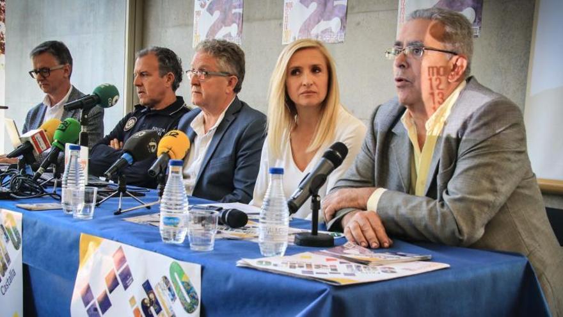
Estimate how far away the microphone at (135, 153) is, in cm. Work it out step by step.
Edge pixels: (103, 174), (157, 146)
Physical size across the line of sight ~ 21.9 cm
Size in pixels = sqrt((157 - 103)**2 + (174 - 146)**2) = 61 px
Focal length ~ 590 px
Distance = focal length * physical size / size in pixels = 590 * 21.9 / 61 = 211.8 cm
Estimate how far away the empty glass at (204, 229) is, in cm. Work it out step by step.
Edge pixels: (202, 209), (202, 251)
Physical size across the line of sight ~ 10.2 cm
Size in pixels = 251 - 209 = 42 px
Distance = focal length * physical size / size in pixels = 590 * 10.2 / 42 = 143.3 cm
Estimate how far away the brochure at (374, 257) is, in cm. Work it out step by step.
Edge pixels: (320, 251), (431, 257)
Physical size across the line of sight ~ 25.7 cm
Size in pixels = sqrt((431 - 320)**2 + (257 - 251)**2) = 111 px
Distance = focal length * physical size / size in pixels = 590 * 25.7 / 111 = 136.6 cm
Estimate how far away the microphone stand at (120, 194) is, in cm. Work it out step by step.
Edge pixels: (118, 172), (148, 209)
Physical size across the line of sight ~ 16.7 cm
Size in pixels = sqrt((148 - 118)**2 + (209 - 172)**2) = 48 px
Distance = focal length * physical size / size in pixels = 590 * 16.7 / 48 = 205.3 cm
